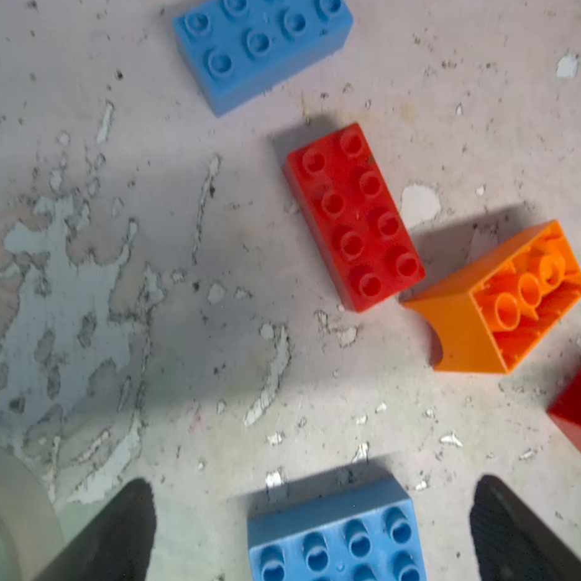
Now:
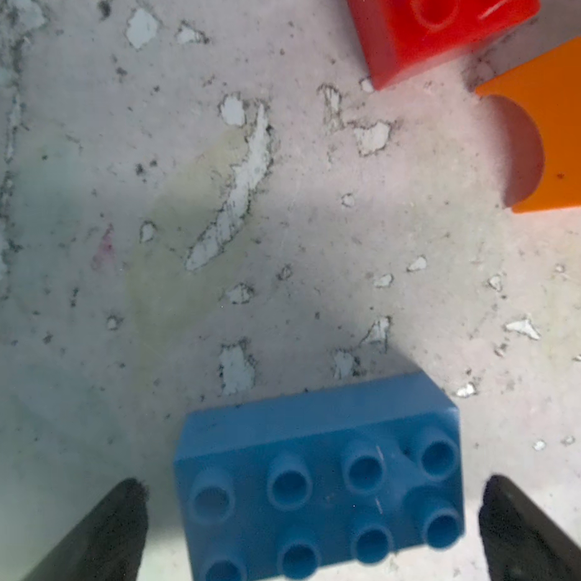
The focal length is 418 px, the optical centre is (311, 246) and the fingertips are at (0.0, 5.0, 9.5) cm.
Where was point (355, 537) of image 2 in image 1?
out of view
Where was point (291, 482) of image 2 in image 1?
[318, 557]
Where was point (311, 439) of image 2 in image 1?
[327, 528]
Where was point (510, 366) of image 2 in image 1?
[447, 466]
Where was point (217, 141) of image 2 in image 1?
[259, 349]
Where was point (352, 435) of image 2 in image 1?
[351, 523]
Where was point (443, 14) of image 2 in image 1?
[375, 289]
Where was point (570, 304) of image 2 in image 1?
[478, 421]
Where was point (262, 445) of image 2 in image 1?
[298, 536]
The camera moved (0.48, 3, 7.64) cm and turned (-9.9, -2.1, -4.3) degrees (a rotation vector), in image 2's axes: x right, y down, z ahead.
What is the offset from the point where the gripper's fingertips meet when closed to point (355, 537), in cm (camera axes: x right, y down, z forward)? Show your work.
Same point in image 1: out of view, so can't triangulate
Depth ≈ 8.5 cm
Right of the camera ≈ 0.9 cm
Down from the camera ≈ 5.5 cm
Offset = (right, down, depth) - fingertips = (0.9, 5.5, 8.5) - (0.0, 5.0, 9.5) = (0.9, 0.5, -1.0) cm
Between the fingers? yes
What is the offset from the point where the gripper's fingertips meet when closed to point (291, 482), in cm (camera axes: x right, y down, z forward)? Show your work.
Same point in image 1: (318, 557)
Lens distortion: small, but non-square pixels can throw off triangulation
Depth ≈ 8.6 cm
Right of the camera ≈ -0.4 cm
Down from the camera ≈ 4.5 cm
Offset = (right, down, depth) - fingertips = (-0.4, 4.5, 8.6) - (0.0, 5.0, 9.5) = (-0.4, -0.5, -0.9) cm
Between the fingers? yes
